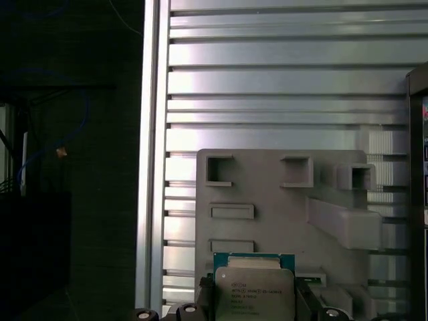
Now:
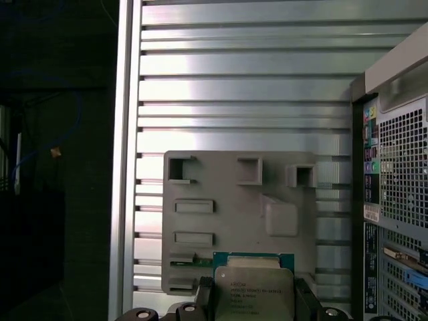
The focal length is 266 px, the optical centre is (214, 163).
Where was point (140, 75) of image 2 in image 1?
[168, 66]
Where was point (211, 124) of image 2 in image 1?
[250, 120]
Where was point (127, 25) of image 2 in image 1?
[154, 10]
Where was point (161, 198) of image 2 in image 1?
[194, 202]
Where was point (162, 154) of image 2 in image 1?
[195, 152]
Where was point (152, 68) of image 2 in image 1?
[182, 58]
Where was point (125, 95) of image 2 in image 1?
[152, 88]
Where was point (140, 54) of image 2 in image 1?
[169, 42]
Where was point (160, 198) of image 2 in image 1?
[193, 202]
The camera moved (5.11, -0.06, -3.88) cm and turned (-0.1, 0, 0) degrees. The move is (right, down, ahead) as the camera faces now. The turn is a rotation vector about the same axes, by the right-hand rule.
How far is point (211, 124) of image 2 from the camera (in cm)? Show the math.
In image 1: (250, 120)
Lens distortion: small
With the camera's turn undone = (250, 120) rotated by (0.1, 0, 0) degrees = (250, 120)
Parallax in x = 250 - 211 = 39 px
Pixels from centre = 250 - 214 = 36 px
Depth = (focal length × move right - pixels from centre × move ahead) / parallax = (266 × 5.11 - 36 × (-3.88)) / 39 = (1359.26 - (-139.68)) / 39 = 1498.94 / 39 = 38.4 cm
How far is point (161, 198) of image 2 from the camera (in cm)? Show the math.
In image 1: (194, 202)
Lens distortion: small
With the camera's turn undone = (194, 202) rotated by (0.1, 0, 0) degrees = (194, 202)
Parallax in x = 194 - 161 = 33 px
Pixels from centre = 194 - 214 = -20 px
Depth = (focal length × move right - pixels from centre × move ahead) / parallax = (266 × 5.11 - (-20) × (-3.88)) / 33 = (1359.26 - 77.6) / 33 = 1281.66 / 33 = 38.8 cm
